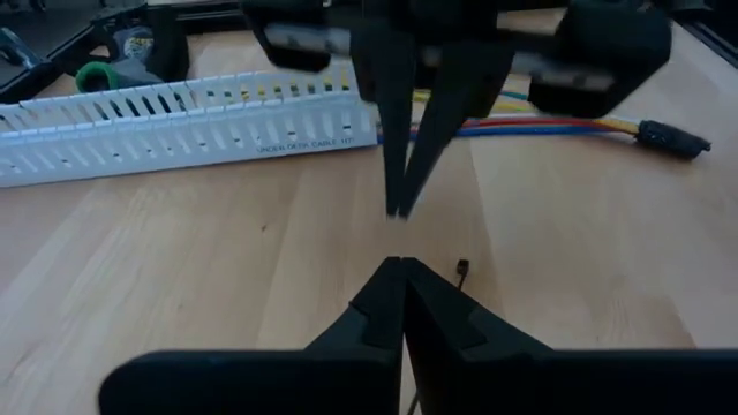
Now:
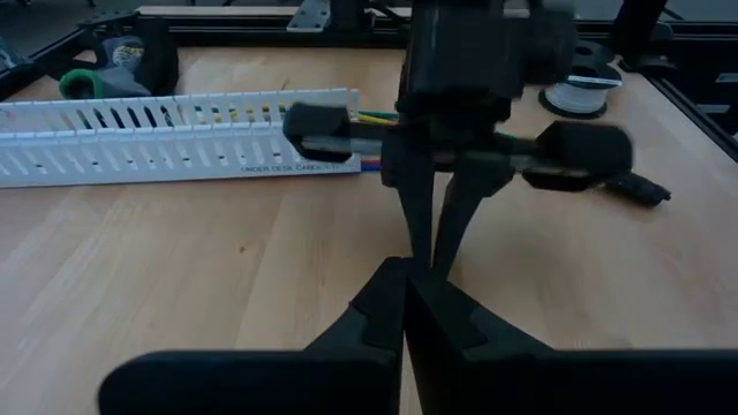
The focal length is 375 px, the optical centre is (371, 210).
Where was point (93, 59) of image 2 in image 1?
[106, 53]
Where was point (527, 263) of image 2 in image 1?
[556, 226]
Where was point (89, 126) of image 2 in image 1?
[106, 117]
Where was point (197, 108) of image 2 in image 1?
[210, 93]
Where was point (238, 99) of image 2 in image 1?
[249, 79]
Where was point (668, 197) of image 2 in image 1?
[708, 148]
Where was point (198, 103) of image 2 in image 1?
[210, 87]
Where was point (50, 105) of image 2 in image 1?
[68, 100]
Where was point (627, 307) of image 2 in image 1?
[667, 266]
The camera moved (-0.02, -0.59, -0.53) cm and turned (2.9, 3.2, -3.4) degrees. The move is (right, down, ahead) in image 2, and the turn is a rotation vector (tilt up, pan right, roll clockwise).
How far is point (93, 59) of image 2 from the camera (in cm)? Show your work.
Same point in image 1: (106, 53)
Lens distortion: small
With the camera's turn undone = (106, 53) rotated by (-2.9, -3.2, 3.4) degrees = (89, 53)
Shift in y = 53 - 59 = -6 px, too small to triangulate
Estimated depth ~ 45.9 cm
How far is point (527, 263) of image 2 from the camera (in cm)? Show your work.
Same point in image 1: (556, 226)
Lens distortion: small
With the camera's turn undone = (556, 226) rotated by (-2.9, -3.2, 3.4) degrees = (530, 255)
Shift in y = 255 - 263 = -8 px, too small to triangulate
Estimated depth ~ 23.8 cm
